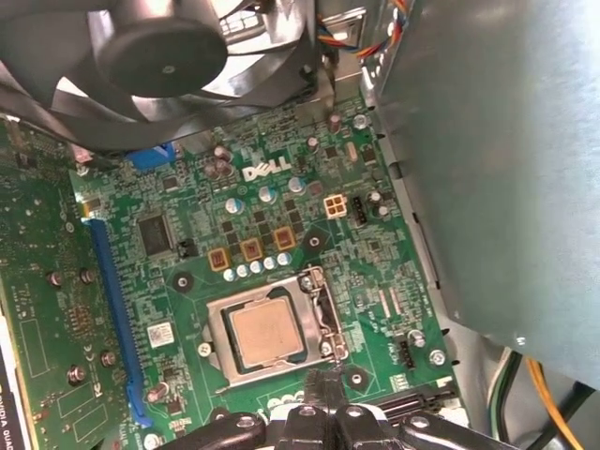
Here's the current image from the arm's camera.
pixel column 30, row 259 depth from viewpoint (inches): 5.9
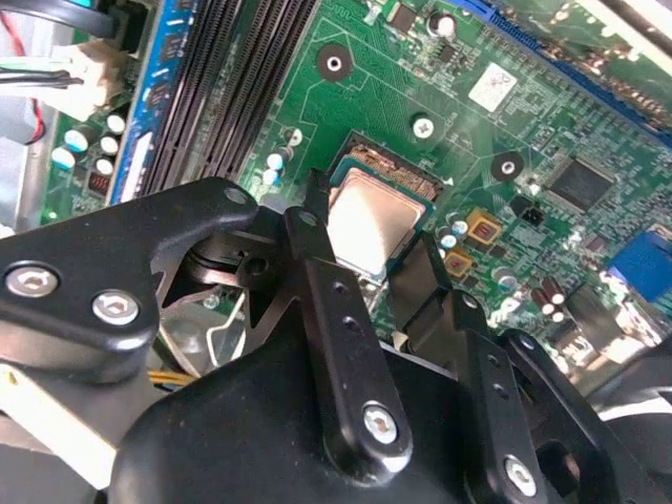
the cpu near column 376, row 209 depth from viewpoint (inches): 6.0
